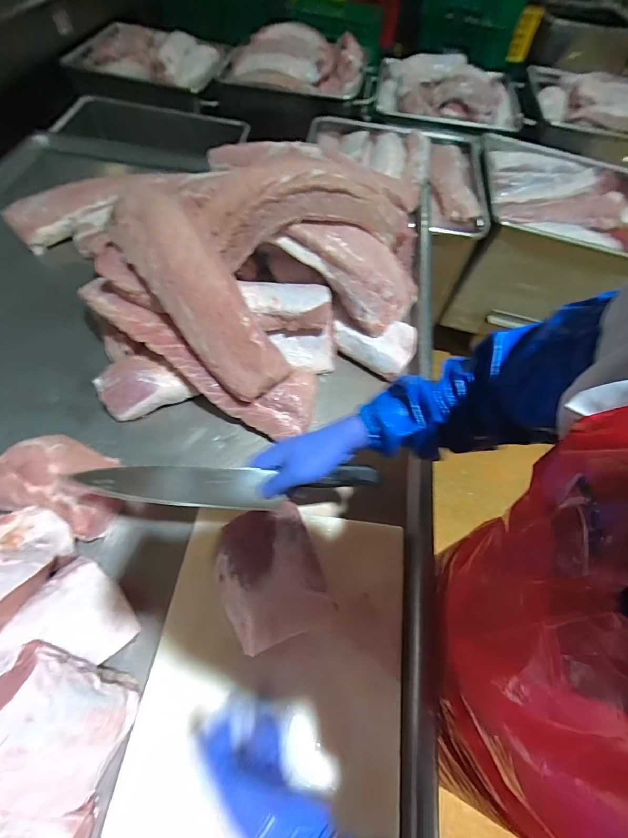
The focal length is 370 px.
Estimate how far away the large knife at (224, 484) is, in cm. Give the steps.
Edge pixels: (73, 482), (378, 478)
Physical size across the view ≈ 37.1 cm
Apparent size = sqrt((378 - 73)^2 + (482 - 478)^2) = 305 px
Depth = focal length * physical size / apparent size = 370 * 37.1 / 305 = 45.0 cm
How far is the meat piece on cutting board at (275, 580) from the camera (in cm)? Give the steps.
Edge pixels: (243, 514), (293, 637)
Physical size across the view ≈ 17.4 cm
Apparent size = sqrt((293 - 243)^2 + (637 - 514)^2) = 133 px
Depth = focal length * physical size / apparent size = 370 * 17.4 / 133 = 48.4 cm
